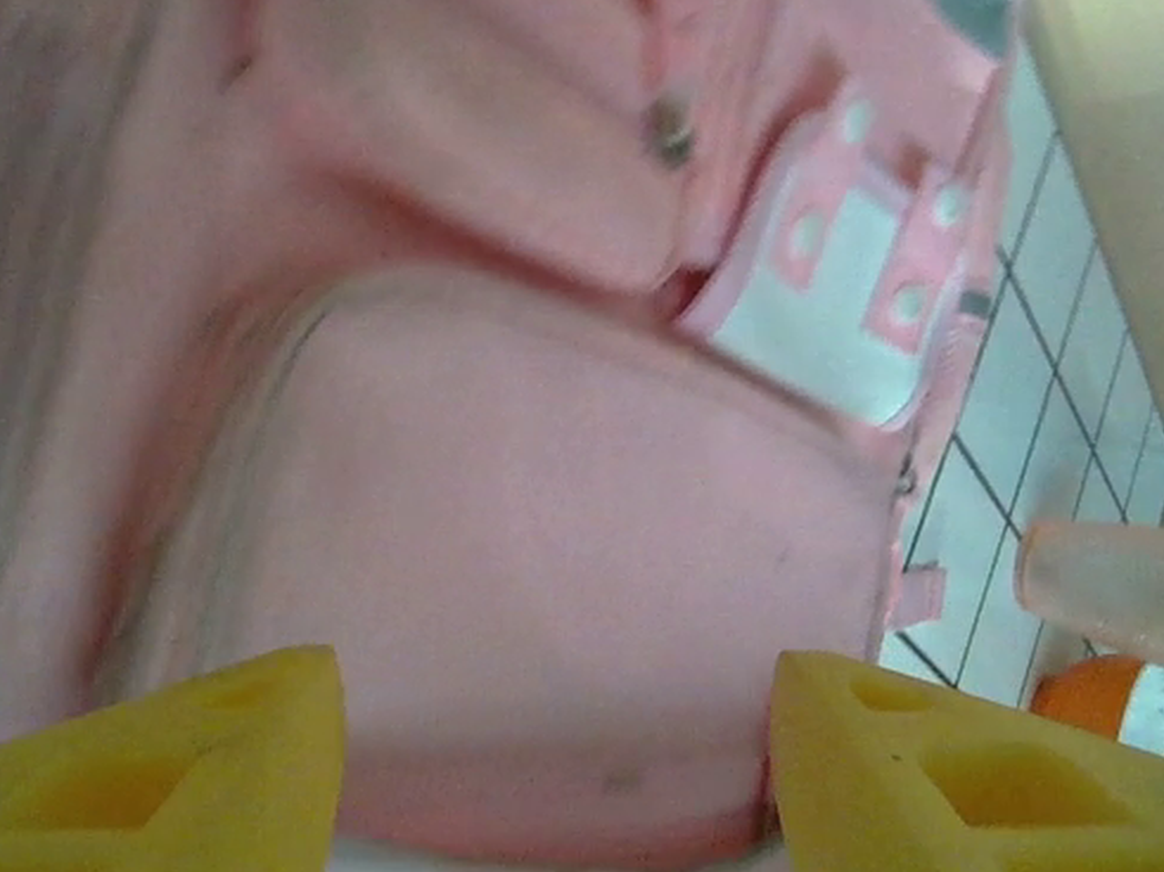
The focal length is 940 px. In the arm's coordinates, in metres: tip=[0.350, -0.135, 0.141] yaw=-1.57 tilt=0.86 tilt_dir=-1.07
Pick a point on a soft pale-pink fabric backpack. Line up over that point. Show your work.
Soft pale-pink fabric backpack: pixel (430, 240)
Going straight down, the gripper lands at: (230, 548)
Gap right in the picture ≈ 0.042 m
Gap up in the picture ≈ 0.047 m
Picture right, in the arm's axes = (cos(yaw), sin(yaw)) = (cos(-1.57), sin(-1.57)) = (0.001, -1.000)
Picture up, in the arm's axes = (-sin(yaw), cos(yaw)) = (1.000, 0.001)
Move = gap right × picture right + gap up × picture up = 0.042 × (0.001, -1.000) + 0.047 × (1.000, 0.001) = (0.047, -0.042) m
Target = tip + move = (0.350, -0.135) + (0.047, -0.042) = (0.397, -0.177) m
Distance to move = √(0.047² + (-0.042)²) = 0.063 m
Lined up before the move (within 0.02 m)? 0.063 ≥ 0.02, so no
